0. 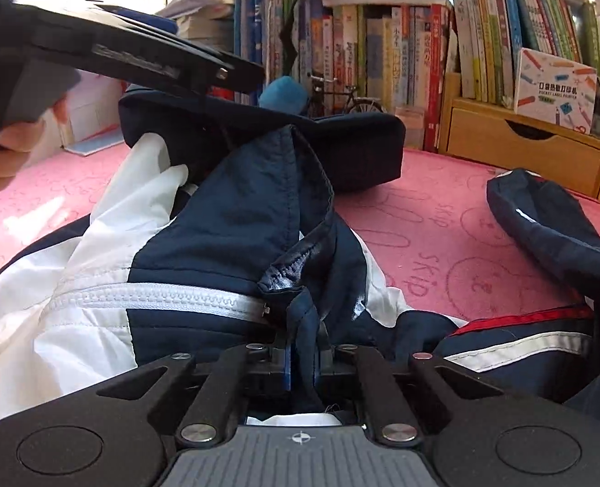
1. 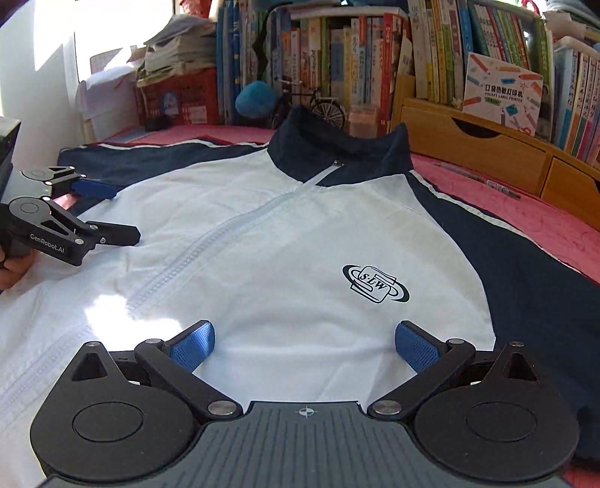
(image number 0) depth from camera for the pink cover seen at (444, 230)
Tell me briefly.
Depth: 28 cm.
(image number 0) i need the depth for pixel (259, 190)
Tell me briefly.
Somewhere near 17 cm.
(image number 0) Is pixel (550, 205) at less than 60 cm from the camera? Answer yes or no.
yes
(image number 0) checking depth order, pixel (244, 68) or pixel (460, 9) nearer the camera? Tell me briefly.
Pretty sure it's pixel (244, 68).
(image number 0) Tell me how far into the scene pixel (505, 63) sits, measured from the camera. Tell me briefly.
Somewhere near 39 cm.
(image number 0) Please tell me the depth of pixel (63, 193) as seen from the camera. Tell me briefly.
Depth: 39 cm.
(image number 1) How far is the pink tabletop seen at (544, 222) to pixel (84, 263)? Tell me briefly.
roughly 49 cm
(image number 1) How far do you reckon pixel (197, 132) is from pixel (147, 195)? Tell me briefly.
Just about 31 cm.
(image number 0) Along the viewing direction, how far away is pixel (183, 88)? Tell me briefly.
I'd estimate 13 cm.
